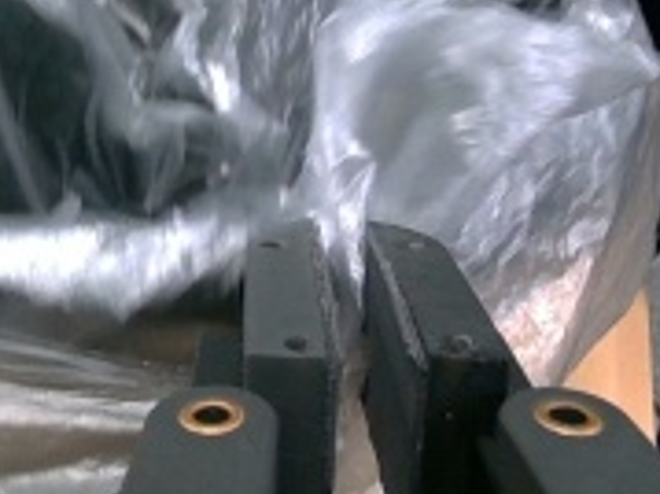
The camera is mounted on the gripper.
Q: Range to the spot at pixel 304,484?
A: Around 3.3 in
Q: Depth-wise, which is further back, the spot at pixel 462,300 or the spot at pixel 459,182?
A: The spot at pixel 459,182
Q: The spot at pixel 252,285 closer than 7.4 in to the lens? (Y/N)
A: Y
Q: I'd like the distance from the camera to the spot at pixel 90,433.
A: Around 5.4 in
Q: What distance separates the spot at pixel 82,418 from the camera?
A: Around 5.4 in
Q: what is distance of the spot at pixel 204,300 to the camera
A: Around 5.1 in
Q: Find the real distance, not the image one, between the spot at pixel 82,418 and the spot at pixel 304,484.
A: Around 2.6 in
